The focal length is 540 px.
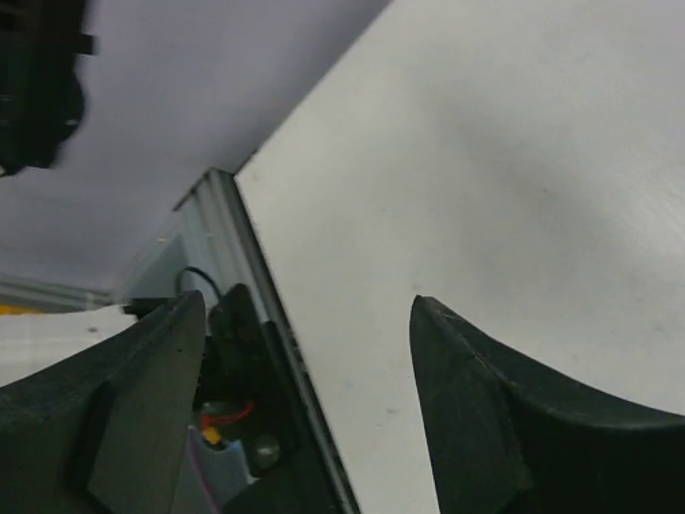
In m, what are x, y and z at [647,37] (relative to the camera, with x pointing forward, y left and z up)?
(0.383, -0.218, 0.157)

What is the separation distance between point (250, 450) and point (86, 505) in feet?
1.57

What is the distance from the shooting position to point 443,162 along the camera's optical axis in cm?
47.2

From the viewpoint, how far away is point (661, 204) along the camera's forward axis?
354 millimetres

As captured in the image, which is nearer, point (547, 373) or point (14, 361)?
point (547, 373)

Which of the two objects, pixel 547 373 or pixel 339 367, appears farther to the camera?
pixel 339 367

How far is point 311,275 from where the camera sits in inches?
21.45

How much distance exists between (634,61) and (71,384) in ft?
1.40

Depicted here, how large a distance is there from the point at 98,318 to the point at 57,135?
0.21 metres

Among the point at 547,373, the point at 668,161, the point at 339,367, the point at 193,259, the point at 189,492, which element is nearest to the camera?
the point at 547,373

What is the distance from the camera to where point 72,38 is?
23.9 cm

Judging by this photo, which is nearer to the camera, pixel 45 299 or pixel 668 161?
pixel 668 161

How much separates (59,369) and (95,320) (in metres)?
0.38

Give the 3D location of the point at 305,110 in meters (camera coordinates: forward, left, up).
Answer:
(0.614, 0.044, 0.170)

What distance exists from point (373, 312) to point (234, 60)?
1.098 ft

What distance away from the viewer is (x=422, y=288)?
1.501ft

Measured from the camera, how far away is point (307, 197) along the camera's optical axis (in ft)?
1.89

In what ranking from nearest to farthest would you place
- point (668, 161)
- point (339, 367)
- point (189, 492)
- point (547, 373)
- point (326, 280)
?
point (547, 373)
point (668, 161)
point (339, 367)
point (326, 280)
point (189, 492)

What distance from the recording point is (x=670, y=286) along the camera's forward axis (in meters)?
0.34

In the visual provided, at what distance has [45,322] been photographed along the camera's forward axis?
1.337 ft

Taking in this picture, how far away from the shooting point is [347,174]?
546 millimetres

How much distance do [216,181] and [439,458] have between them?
0.61m

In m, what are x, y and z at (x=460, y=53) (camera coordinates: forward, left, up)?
(0.487, -0.107, 0.186)
